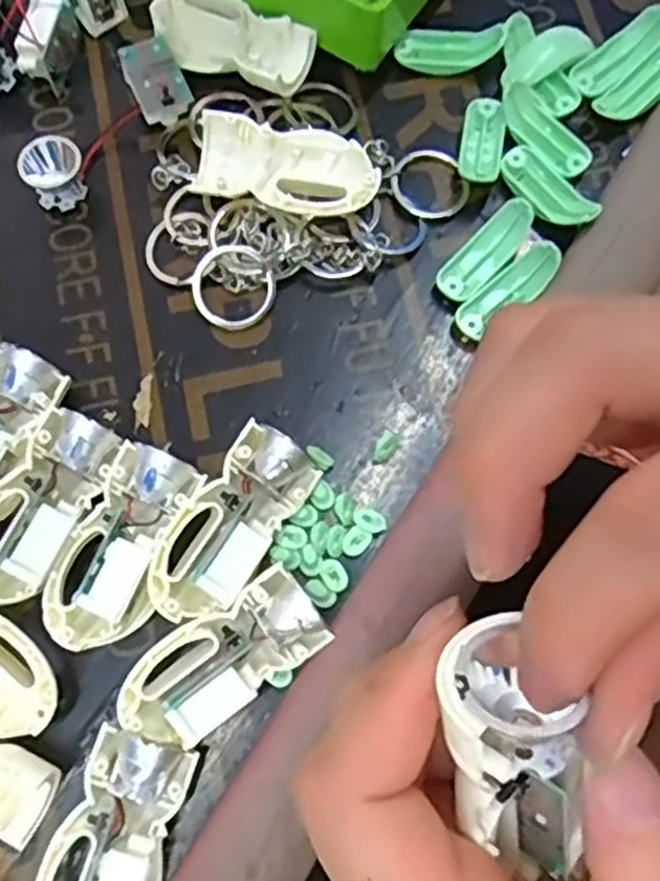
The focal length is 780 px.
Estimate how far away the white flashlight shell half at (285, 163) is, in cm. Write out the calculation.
Endpoints: (201, 151), (379, 186)
True span ≈ 6.6 cm
Span in the image = √((379 - 201)² + (186 - 151)²) = 181 px
Distance from the camera = focal length × true span / span in the image = 780 × 6.6 / 181 = 28.4 cm
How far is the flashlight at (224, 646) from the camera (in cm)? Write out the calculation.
Endpoints: (124, 730), (305, 593)
True span ≈ 7.0 cm
Span in the image = √((305 - 124)² + (730 - 593)²) = 227 px
Distance from the camera = focal length × true span / span in the image = 780 × 7.0 / 227 = 24.1 cm
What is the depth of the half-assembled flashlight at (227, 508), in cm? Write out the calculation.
Endpoints: (290, 438), (165, 618)
True span ≈ 7.1 cm
Span in the image = √((290 - 165)² + (618 - 438)²) = 219 px
Distance from the camera = focal length × true span / span in the image = 780 × 7.1 / 219 = 25.3 cm
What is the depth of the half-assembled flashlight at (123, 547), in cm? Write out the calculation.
Endpoints: (177, 458), (69, 651)
True span ≈ 7.2 cm
Span in the image = √((177 - 69)² + (651 - 458)²) = 221 px
Distance from the camera = focal length × true span / span in the image = 780 × 7.2 / 221 = 25.4 cm
